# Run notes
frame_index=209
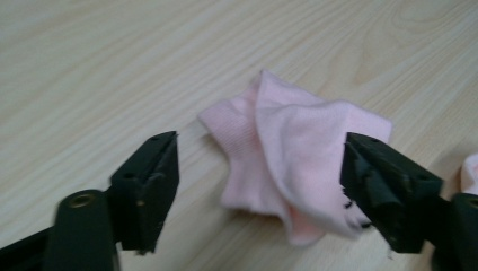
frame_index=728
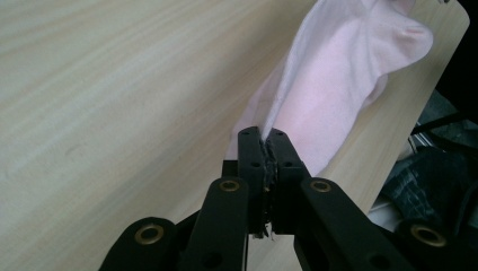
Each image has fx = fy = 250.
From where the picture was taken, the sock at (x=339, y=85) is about 146 millimetres away.
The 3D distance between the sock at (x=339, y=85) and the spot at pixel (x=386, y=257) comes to 115 millimetres.
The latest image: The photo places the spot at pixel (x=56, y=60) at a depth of 156 millimetres.
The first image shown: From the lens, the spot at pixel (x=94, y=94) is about 156 millimetres away.
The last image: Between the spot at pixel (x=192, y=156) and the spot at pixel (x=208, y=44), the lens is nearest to the spot at pixel (x=192, y=156).
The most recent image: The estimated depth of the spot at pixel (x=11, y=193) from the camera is 129 millimetres.
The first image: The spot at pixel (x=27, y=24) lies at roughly 176 millimetres from the camera.
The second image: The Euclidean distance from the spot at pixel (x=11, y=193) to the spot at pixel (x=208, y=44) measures 158 millimetres.
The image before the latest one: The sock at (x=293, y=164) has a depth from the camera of 129 millimetres.
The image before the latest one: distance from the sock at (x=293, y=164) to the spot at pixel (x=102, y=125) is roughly 115 millimetres
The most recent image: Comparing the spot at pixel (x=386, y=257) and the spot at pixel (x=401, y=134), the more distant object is the spot at pixel (x=401, y=134).
